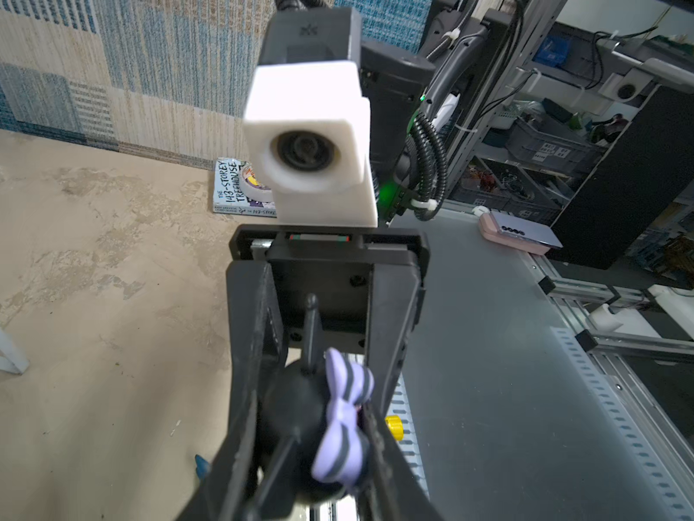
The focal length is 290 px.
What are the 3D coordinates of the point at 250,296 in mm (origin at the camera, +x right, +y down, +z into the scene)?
(-43, 15, 125)

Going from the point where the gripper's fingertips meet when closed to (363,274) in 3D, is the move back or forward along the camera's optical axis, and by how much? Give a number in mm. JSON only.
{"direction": "forward", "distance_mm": 44}

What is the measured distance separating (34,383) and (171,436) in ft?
0.512

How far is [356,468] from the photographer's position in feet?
0.240

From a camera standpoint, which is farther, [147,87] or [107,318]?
[147,87]

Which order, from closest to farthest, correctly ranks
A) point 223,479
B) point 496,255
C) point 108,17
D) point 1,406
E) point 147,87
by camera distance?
1. point 223,479
2. point 1,406
3. point 108,17
4. point 147,87
5. point 496,255

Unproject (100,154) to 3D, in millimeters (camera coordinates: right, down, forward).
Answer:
(-494, -198, 528)

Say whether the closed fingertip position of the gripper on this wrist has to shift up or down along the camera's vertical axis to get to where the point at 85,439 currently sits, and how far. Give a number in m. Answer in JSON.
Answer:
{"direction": "down", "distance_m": 0.119}

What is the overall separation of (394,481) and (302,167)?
8.6 centimetres

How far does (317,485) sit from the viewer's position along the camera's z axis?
3.03 inches

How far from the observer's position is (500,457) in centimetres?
40.3

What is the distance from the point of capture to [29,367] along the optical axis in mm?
285

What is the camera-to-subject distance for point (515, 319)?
58.6cm

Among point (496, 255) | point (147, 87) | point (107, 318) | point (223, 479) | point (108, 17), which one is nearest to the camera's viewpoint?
point (223, 479)

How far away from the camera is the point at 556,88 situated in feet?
1.998

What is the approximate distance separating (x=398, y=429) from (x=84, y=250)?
48.9 cm

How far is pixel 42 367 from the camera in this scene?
29.0cm

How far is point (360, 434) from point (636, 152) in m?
2.638

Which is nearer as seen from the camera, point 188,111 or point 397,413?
point 397,413

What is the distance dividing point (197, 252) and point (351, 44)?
452 mm

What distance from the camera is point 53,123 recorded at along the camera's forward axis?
55.1 cm

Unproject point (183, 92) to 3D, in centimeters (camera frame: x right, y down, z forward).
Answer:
(-32.9, -31.4, 54.3)

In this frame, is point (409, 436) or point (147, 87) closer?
point (409, 436)

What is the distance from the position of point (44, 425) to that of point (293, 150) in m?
0.379

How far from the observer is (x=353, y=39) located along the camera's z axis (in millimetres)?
80

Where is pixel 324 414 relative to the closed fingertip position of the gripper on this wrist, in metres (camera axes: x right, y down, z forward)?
(0.005, -0.009, -0.014)

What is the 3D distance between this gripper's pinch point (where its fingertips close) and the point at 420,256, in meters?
0.085
